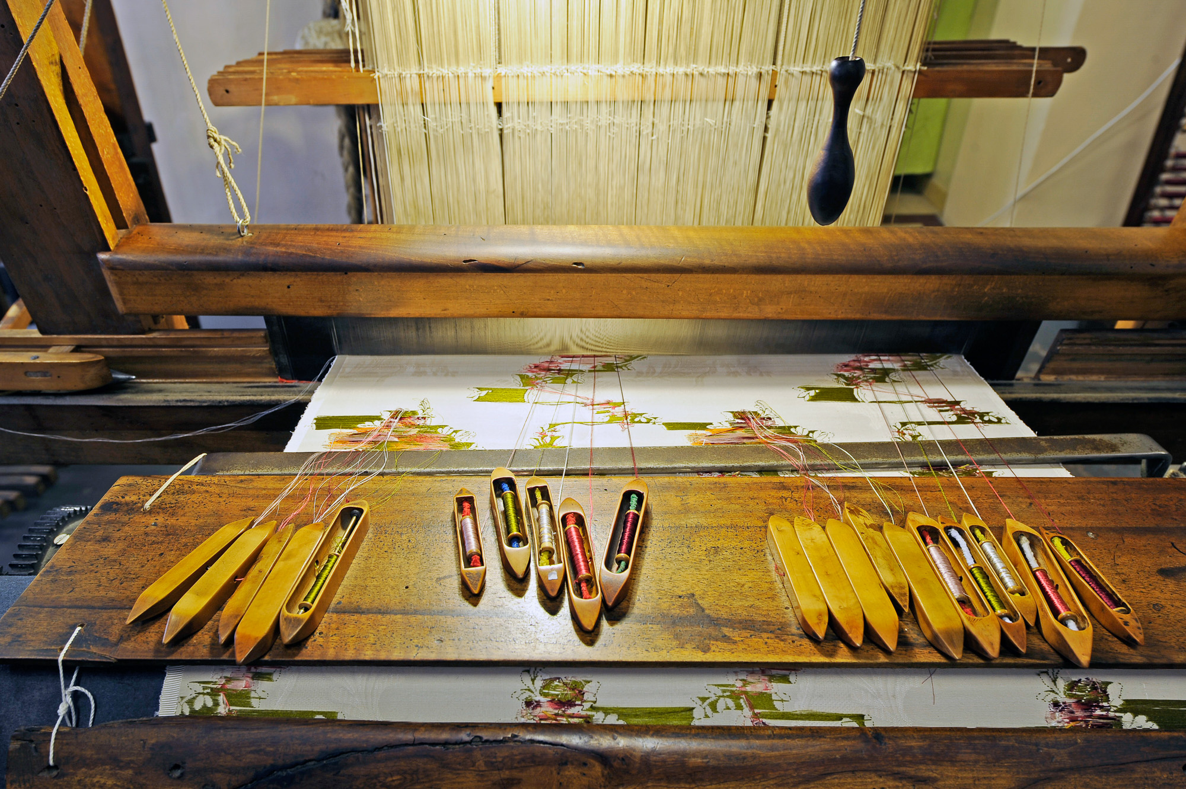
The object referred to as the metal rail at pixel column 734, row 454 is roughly 813 millimetres long.
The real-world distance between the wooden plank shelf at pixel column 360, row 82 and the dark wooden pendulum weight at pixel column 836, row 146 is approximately 480 millimetres.
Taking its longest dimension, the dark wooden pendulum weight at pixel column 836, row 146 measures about 121 millimetres.
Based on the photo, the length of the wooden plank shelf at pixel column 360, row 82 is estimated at 885 millimetres.
